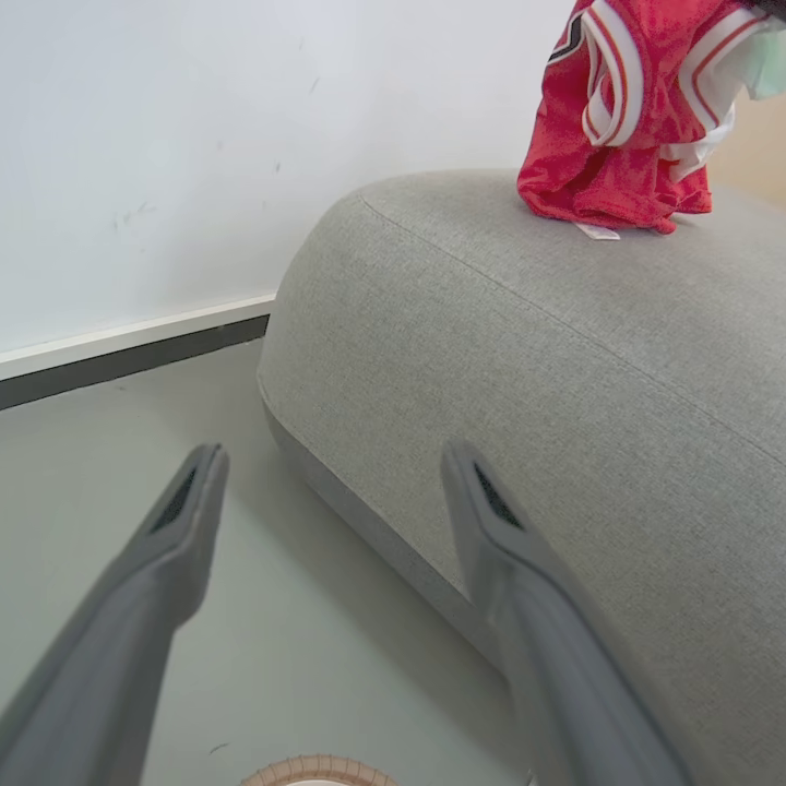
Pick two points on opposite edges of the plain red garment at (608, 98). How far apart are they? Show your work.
Actual size ≈ 12.8 cm
Endpoints: (543, 80), (721, 131)
Size in pixels = √((721 - 543)² + (131 - 80)²) = 185 px
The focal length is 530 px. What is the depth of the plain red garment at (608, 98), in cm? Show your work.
Distance from the camera = focal length × actual size / size in pixels = 530 × 12.8 / 185 = 36.7 cm
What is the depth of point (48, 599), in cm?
43.5
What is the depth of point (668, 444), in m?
0.307
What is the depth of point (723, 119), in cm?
35.1
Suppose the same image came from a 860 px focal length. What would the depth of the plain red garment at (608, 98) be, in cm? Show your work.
Distance from the camera = focal length × actual size / size in pixels = 860 × 12.8 / 185 = 59.5 cm
